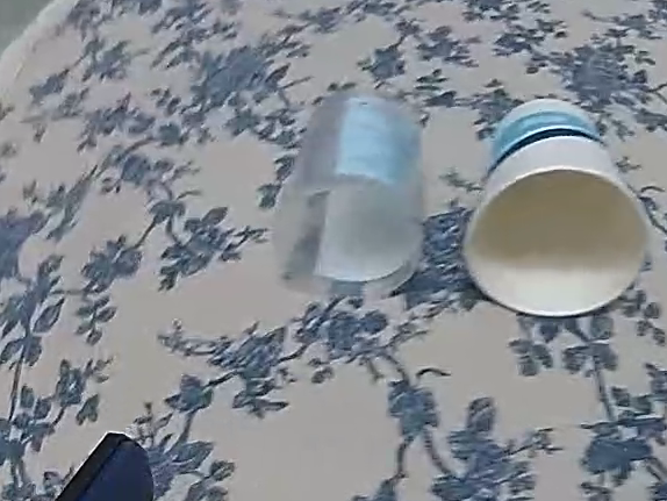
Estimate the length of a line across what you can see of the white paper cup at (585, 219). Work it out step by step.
Physical size ≈ 6.6 cm
Opposite edges: (484, 191), (649, 237)
Size in pixels = √((649 − 484)² + (237 − 191)²) = 171 px
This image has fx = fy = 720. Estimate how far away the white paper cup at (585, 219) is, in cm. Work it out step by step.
Depth = focal length × physical size ÷ size in pixels = 720 × 6.6 ÷ 171 = 27.8 cm
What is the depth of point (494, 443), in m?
0.246
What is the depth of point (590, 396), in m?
0.261
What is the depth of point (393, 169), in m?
0.281
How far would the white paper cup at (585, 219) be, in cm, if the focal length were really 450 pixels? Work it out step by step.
Depth = focal length × physical size ÷ size in pixels = 450 × 6.6 ÷ 171 = 17.4 cm
